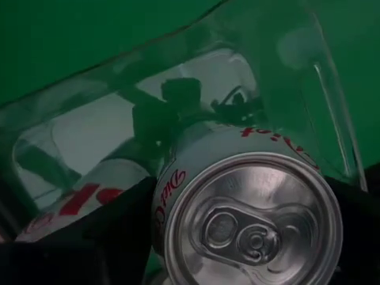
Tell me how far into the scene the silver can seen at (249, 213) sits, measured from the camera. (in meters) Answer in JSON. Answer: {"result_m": 0.074}
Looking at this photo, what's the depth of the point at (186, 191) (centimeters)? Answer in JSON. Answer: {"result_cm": 7.2}
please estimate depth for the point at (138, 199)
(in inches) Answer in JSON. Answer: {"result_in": 3.3}
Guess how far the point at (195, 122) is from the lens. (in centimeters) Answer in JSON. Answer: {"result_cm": 25.6}
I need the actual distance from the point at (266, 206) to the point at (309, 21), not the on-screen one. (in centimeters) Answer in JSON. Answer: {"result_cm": 23.8}
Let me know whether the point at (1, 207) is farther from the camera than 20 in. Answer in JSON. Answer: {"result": false}
